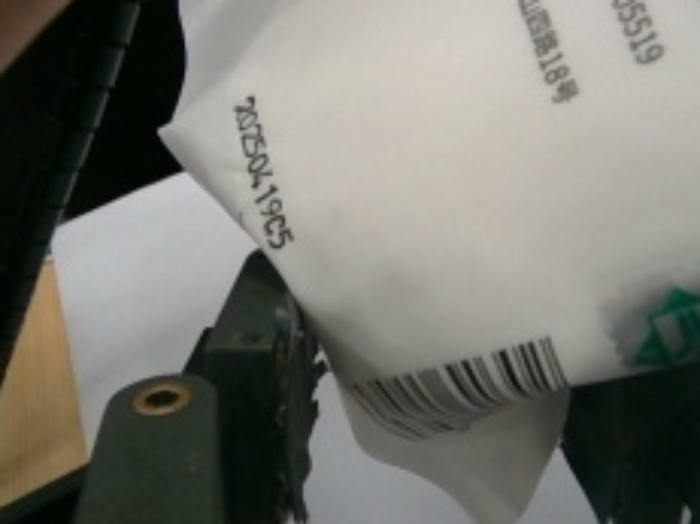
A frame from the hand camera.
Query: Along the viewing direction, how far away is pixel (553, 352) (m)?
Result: 0.070 m.
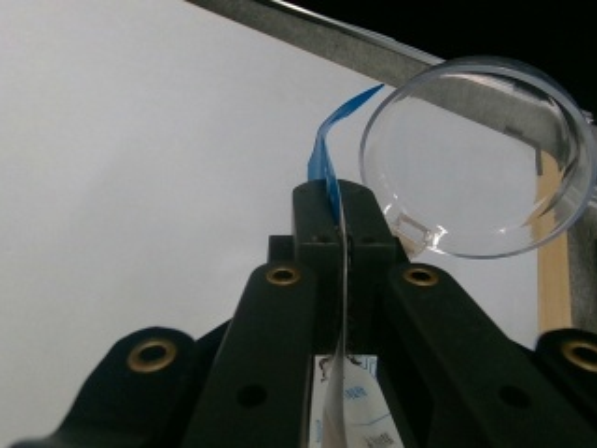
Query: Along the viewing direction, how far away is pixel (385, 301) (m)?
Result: 0.079 m.
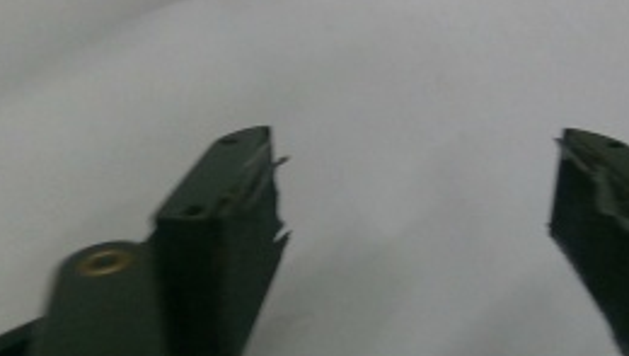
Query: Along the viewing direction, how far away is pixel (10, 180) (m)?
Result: 0.143 m.
